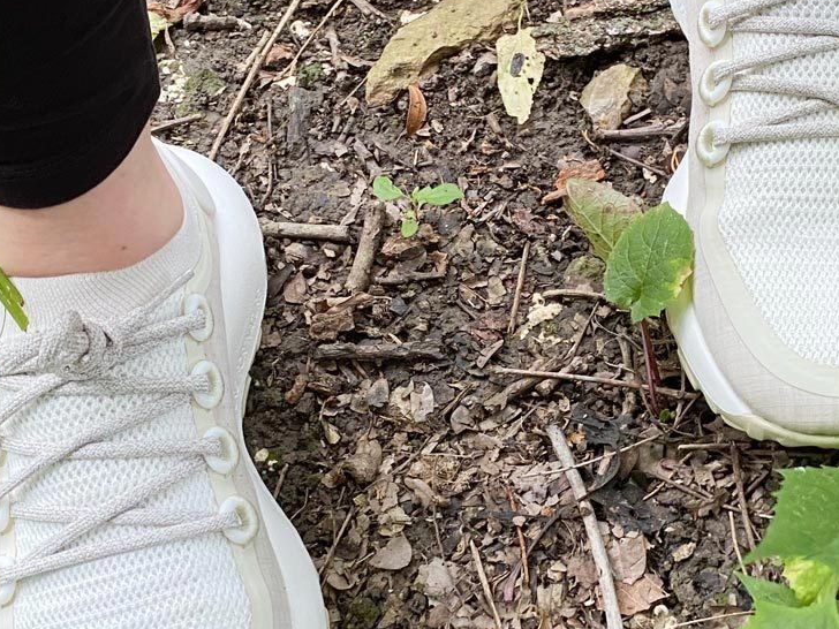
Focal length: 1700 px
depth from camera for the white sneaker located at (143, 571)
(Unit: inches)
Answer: 22.0 inches
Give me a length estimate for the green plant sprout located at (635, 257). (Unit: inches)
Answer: 3.2 inches
